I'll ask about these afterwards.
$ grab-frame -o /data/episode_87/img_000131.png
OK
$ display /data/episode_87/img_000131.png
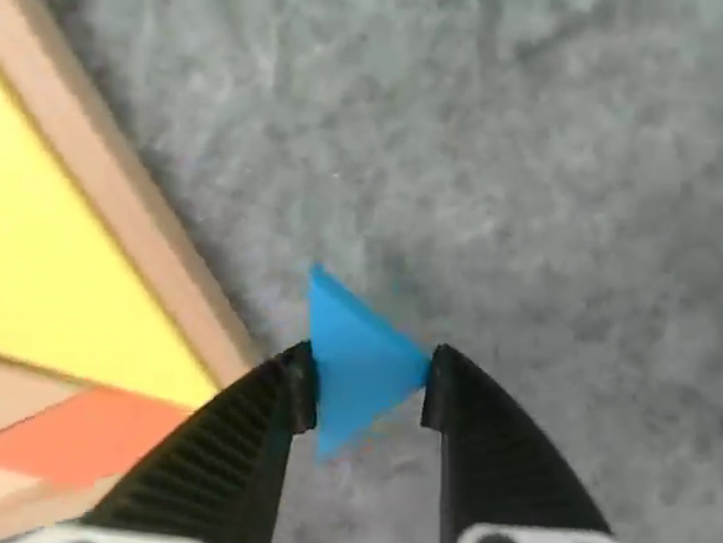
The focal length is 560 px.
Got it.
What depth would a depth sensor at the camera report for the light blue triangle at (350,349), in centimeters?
Approx. 12.5 centimeters.

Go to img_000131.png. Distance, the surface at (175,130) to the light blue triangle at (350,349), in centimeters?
Approx. 5.9 centimeters.

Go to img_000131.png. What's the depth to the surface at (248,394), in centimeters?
Approx. 10.7 centimeters.

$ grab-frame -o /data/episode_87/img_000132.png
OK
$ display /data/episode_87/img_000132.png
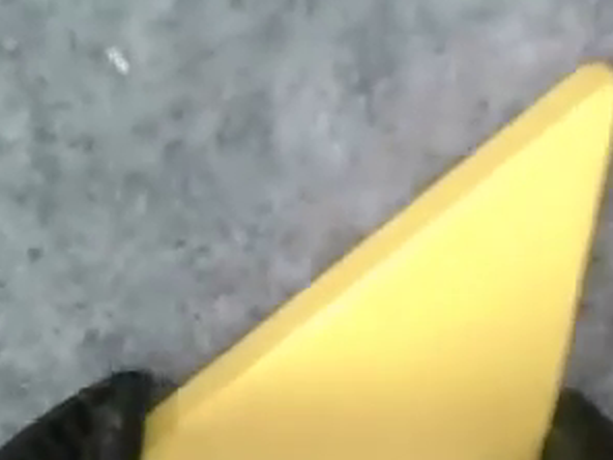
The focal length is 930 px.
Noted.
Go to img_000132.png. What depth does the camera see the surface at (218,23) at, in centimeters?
Approx. 9.6 centimeters.

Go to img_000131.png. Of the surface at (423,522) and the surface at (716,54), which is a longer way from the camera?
The surface at (423,522).

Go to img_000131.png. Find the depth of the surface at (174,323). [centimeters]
Approx. 12.5 centimeters.

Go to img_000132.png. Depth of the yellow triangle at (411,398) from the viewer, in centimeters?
Approx. 10.7 centimeters.

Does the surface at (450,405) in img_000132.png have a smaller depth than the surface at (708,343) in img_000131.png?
Yes.

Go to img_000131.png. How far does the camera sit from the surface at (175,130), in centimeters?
Approx. 11.4 centimeters.

